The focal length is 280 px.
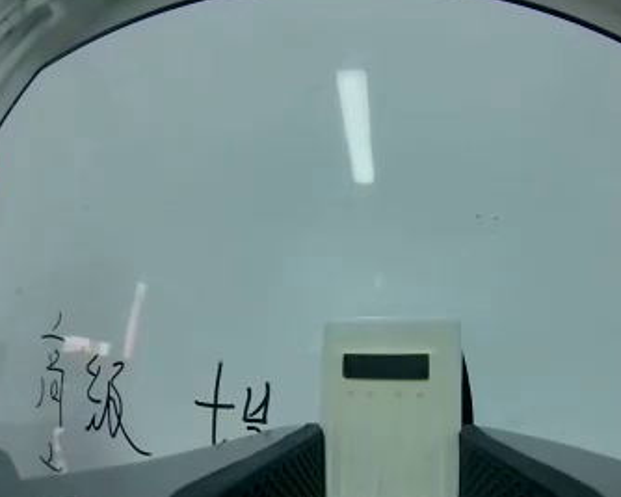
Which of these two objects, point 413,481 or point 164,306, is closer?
point 413,481

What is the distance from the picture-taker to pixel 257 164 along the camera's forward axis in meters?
0.17

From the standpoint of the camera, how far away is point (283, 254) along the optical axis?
5.79 inches

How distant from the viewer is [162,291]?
0.16m

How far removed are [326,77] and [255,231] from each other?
12.9 cm

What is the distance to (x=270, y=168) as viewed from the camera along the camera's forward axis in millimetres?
172

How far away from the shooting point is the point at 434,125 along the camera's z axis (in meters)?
0.16

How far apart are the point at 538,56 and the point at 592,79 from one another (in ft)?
0.18

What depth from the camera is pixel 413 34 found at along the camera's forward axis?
20.6 cm

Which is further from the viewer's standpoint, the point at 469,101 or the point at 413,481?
the point at 469,101

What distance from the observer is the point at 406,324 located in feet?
0.30

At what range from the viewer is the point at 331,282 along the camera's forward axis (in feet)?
0.44

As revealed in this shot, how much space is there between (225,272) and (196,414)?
72 mm

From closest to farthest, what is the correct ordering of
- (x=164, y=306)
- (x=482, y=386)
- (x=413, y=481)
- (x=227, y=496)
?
(x=227, y=496) → (x=413, y=481) → (x=482, y=386) → (x=164, y=306)

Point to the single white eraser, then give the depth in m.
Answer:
[391, 451], 0.077 m

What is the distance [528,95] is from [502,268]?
0.486ft

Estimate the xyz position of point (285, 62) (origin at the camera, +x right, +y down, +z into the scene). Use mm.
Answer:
(-27, -149, 217)

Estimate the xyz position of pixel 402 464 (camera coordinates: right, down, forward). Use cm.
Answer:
(2.7, 7.2, 7.4)
